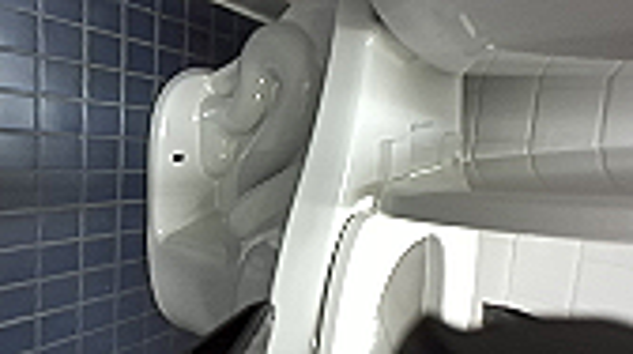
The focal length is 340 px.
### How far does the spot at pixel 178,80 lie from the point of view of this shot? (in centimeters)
60.7 cm

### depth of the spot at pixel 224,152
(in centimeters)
65.9 cm

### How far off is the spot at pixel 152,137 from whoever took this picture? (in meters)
0.586 m

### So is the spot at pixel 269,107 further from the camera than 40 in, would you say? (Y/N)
N

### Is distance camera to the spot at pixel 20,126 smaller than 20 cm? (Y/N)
N

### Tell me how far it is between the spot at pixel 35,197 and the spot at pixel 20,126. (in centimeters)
9.9 cm

